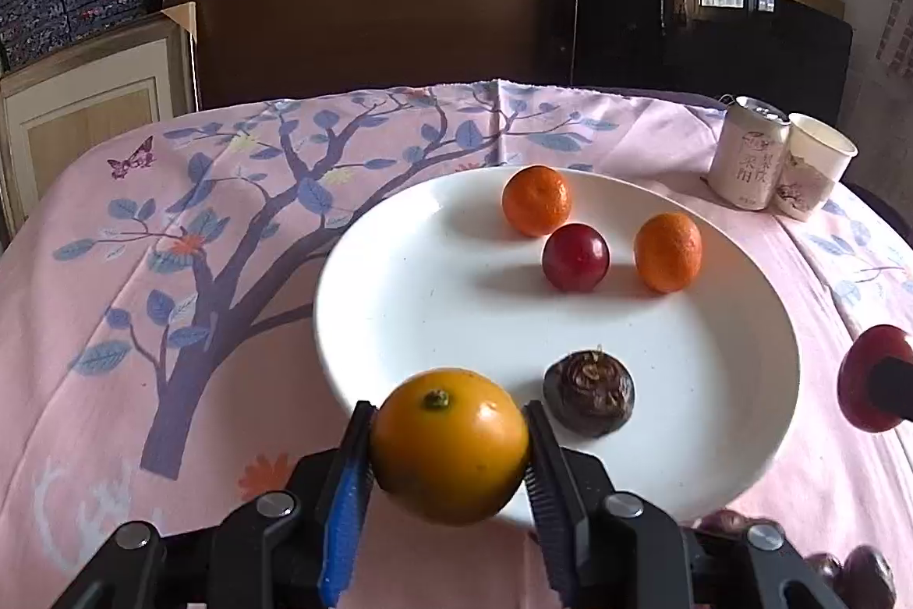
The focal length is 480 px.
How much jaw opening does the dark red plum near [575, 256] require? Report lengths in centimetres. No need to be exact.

4 centimetres

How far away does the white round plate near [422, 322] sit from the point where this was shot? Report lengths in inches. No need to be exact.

10 inches

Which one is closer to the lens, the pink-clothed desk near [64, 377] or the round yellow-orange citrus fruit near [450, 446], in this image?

the round yellow-orange citrus fruit

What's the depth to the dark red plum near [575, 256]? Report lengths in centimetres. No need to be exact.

25 centimetres

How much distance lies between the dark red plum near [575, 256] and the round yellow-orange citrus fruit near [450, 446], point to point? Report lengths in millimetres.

177 millimetres

